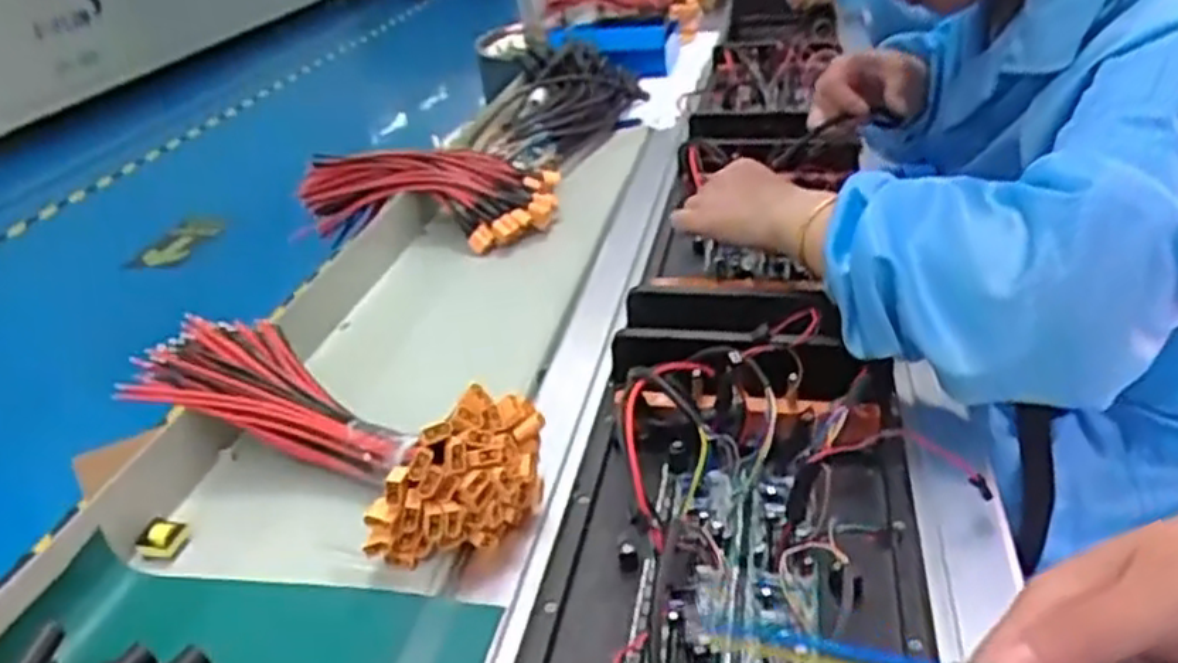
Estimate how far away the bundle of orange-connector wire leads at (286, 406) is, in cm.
57.8
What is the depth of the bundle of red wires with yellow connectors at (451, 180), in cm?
94.8
